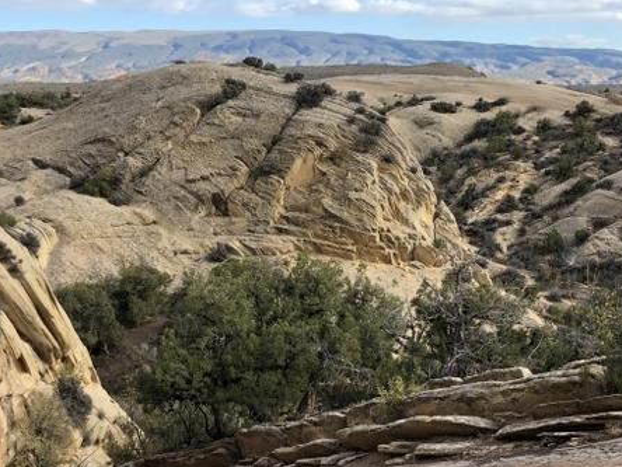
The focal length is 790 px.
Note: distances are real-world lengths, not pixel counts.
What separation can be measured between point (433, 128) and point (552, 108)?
1302 cm

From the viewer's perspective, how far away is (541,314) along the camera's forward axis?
3086 cm

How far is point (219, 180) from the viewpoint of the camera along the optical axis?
40056mm

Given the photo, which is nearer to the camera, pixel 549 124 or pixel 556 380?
pixel 556 380

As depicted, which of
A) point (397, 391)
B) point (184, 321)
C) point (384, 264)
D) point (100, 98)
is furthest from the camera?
point (100, 98)

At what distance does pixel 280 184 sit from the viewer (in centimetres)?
3958

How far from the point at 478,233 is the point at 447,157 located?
1386 centimetres

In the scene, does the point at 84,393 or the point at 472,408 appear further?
the point at 84,393

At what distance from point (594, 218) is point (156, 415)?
112 ft

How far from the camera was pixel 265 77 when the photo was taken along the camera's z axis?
154 feet

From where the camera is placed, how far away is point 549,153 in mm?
60916

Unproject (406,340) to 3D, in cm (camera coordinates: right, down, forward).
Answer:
(261, 293, 2155)

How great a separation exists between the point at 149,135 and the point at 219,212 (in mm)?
6860

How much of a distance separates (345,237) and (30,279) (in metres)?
17.8

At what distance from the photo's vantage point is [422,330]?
21.7 m

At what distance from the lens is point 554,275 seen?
42.6 m

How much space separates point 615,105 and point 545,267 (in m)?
39.2

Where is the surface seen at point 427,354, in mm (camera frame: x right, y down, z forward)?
(2985, 3105, 20202)

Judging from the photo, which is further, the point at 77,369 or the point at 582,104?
the point at 582,104

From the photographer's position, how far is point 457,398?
467 inches

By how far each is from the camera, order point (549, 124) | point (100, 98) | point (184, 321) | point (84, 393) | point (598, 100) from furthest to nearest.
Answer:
point (598, 100) → point (549, 124) → point (100, 98) → point (84, 393) → point (184, 321)

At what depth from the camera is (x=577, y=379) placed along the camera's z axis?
10.9 m

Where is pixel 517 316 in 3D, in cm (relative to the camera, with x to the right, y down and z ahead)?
(524, 213, 2021)
